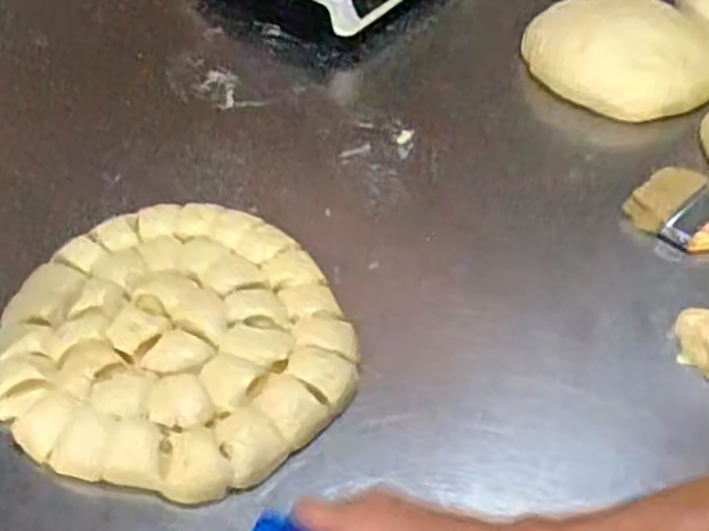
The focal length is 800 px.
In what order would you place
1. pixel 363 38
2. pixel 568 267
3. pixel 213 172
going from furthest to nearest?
pixel 363 38, pixel 213 172, pixel 568 267

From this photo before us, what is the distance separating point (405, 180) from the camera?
939mm

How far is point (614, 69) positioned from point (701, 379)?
1.500 feet

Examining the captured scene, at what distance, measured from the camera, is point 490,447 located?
655 mm

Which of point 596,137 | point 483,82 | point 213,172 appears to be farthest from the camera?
point 483,82

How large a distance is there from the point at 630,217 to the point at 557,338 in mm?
192

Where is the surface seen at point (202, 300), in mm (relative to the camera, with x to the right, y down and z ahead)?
(-139, 32, 734)

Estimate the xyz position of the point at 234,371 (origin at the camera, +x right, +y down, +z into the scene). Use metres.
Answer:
(-0.103, 0.091, 0.686)

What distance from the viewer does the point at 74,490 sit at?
2.119 feet

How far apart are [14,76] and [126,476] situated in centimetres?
63.1

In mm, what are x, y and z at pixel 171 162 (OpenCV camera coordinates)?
(-206, -116, 901)

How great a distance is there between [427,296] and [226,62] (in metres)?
0.567

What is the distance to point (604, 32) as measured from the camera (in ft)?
3.324

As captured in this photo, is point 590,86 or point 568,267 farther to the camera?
point 590,86

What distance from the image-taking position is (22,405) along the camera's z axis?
2.182 feet

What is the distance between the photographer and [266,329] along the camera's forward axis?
71.4 centimetres

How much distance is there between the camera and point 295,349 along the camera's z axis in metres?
0.698

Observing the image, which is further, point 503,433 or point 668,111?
point 668,111

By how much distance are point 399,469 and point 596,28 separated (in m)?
0.654

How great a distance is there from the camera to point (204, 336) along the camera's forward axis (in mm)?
710

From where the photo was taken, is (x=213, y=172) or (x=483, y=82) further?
(x=483, y=82)

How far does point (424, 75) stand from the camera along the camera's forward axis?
4.207 feet

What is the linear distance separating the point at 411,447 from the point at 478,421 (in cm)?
6.2
